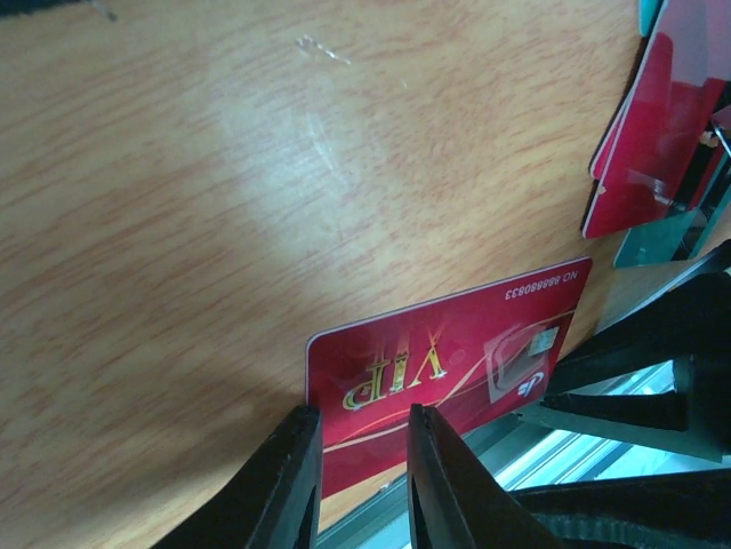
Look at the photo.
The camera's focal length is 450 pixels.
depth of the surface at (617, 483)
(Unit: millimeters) 109 mm
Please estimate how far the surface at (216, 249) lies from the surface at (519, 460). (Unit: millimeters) 146 mm
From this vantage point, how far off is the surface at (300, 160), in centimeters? 6.7 cm
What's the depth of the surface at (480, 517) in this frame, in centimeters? 5.4 cm
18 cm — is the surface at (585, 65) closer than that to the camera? yes
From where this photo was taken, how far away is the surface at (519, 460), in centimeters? 16.5 cm
